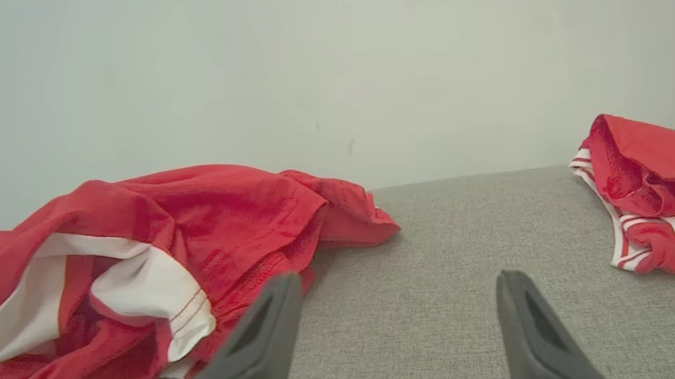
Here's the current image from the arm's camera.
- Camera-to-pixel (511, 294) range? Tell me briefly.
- About 91 mm.
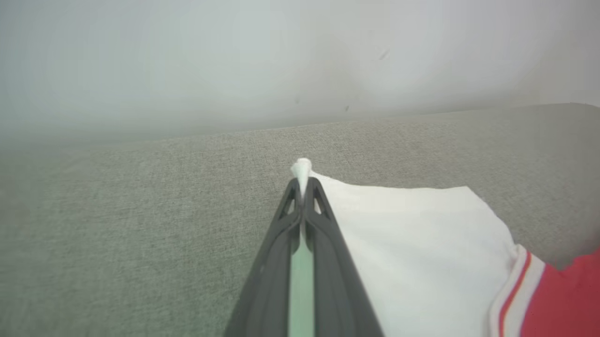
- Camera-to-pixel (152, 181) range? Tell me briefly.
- About 151 mm.
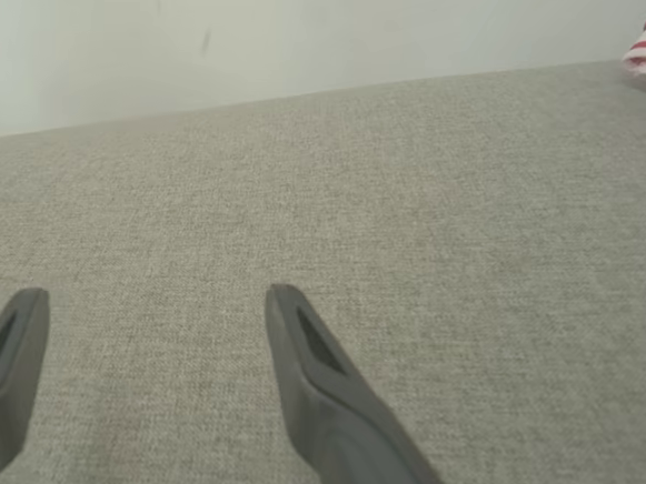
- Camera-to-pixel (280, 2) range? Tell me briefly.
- About 439 mm.
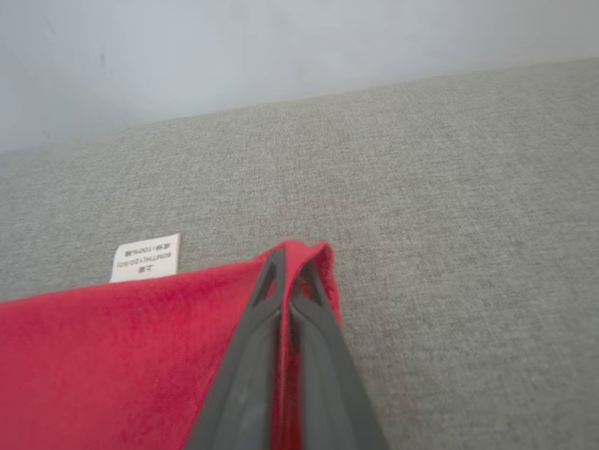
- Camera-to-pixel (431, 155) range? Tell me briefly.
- About 139 mm.
